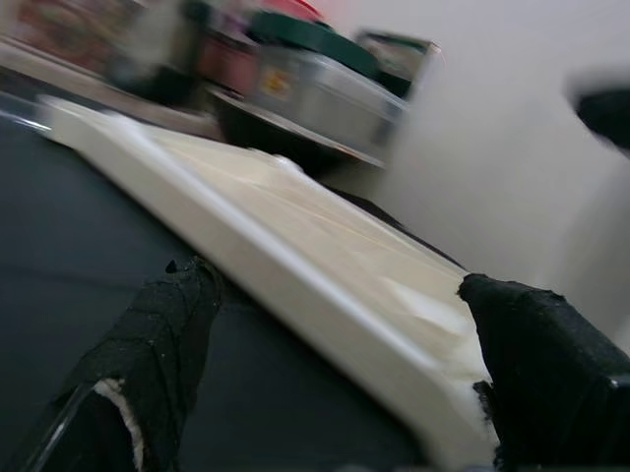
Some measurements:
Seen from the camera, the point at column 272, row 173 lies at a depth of 0.535 m.
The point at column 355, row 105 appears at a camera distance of 0.799 m.
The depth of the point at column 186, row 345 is 0.076 m.
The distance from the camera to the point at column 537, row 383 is 0.073 m.
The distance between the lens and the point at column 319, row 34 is 0.769 m.
